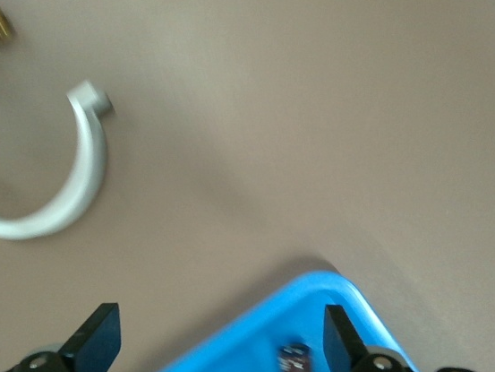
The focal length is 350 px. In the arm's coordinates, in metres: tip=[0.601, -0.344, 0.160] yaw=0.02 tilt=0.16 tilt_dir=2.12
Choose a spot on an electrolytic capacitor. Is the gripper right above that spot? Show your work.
Electrolytic capacitor: at (293, 356)
Going straight down, the gripper lands at: (247, 268)
Error right in the image ≈ 0.040 m
Error up in the image ≈ -0.071 m
Image right, in the arm's axes = (cos(yaw), sin(yaw)) = (cos(0.02), sin(0.02)) = (1.000, 0.020)
Image up, in the arm's axes = (-sin(yaw), cos(yaw)) = (-0.020, 1.000)
Move = error right * image right + error up * image up = 0.040 * (1.000, 0.020) + (-0.071) * (-0.020, 1.000) = (0.041, -0.070) m
Target = tip + move = (0.601, -0.344) + (0.041, -0.070) = (0.642, -0.414) m
Length of the move = sqrt(0.041^2 + (-0.070)^2) = 0.081 m
Lined up (within 0.02 m)? 0.081 >= 0.02, so no
